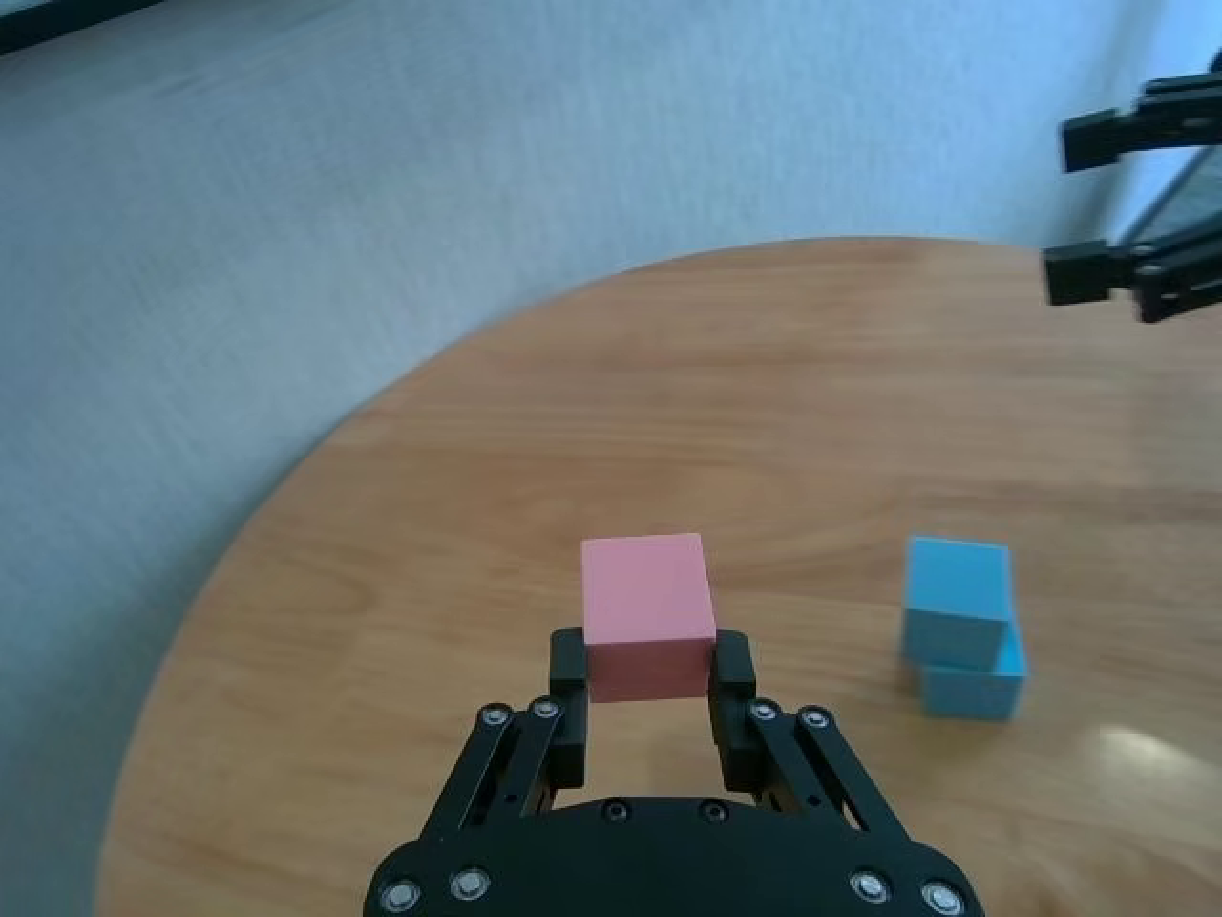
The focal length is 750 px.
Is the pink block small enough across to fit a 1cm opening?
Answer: nope
